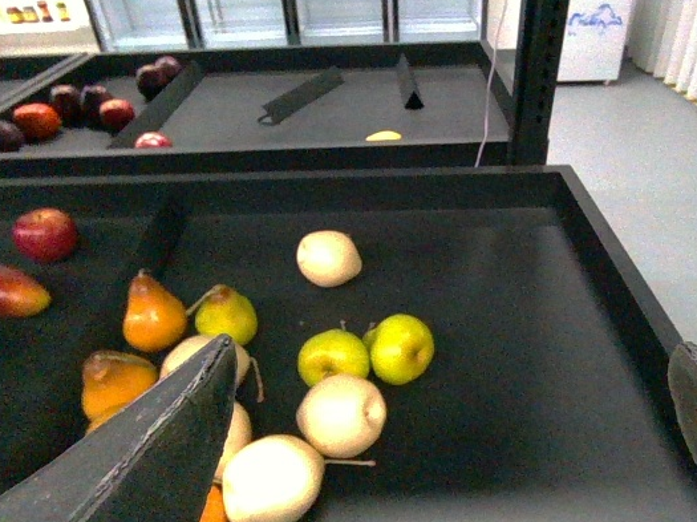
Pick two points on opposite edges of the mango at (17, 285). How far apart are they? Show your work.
Actual size ≈ 6.3 cm
Opposite edges: (17, 268), (17, 316)
Size in the image = 316 - 268 = 48 px
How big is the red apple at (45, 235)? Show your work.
Actual size ≈ 7.9 cm
Opposite edges: (37, 210), (54, 260)
Size in the image = sqrt((54 - 37)^2 + (260 - 210)^2) = 53 px
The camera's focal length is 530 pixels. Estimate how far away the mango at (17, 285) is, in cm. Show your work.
Distance from the camera = focal length * actual size / size in the image = 530 * 6.3 / 48 = 69.6 cm
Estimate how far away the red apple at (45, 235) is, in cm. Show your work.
Distance from the camera = focal length * actual size / size in the image = 530 * 7.9 / 53 = 79.0 cm
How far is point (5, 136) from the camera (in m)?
1.068
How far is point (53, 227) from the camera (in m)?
0.754
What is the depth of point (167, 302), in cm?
65.3
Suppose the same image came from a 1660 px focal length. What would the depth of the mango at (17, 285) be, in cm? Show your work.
Distance from the camera = focal length * actual size / size in the image = 1660 * 6.3 / 48 = 217.9 cm
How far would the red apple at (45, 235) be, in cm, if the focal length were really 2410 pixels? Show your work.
Distance from the camera = focal length * actual size / size in the image = 2410 * 7.9 / 53 = 359.2 cm
